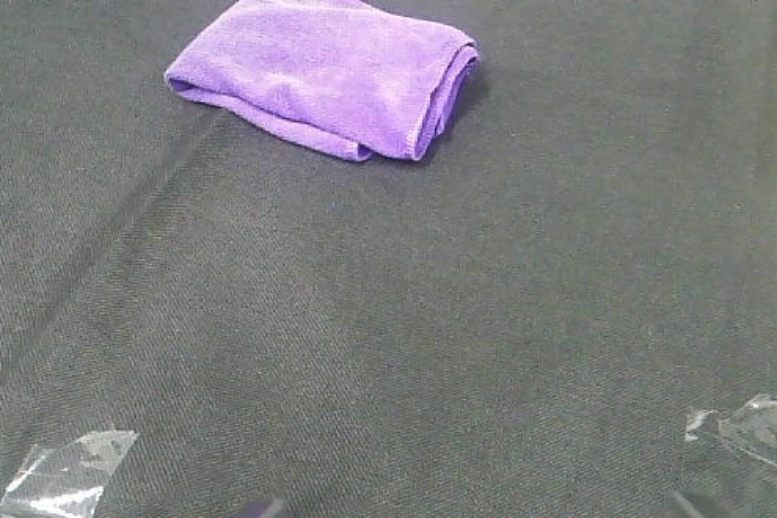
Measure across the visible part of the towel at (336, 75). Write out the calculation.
Physical size ≈ 17.5 cm
Endpoints: (198, 36), (452, 108)
Apparent size = √((452 − 198)² + (108 − 36)²) = 264 px
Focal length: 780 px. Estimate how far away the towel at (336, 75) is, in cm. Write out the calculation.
Depth = focal length × physical size / apparent size = 780 × 17.5 / 264 = 51.7 cm
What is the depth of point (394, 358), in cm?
40.0
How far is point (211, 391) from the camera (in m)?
0.39
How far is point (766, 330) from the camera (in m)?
0.41
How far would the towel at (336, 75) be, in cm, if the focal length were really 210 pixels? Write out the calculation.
Depth = focal length × physical size / apparent size = 210 × 17.5 / 264 = 13.9 cm
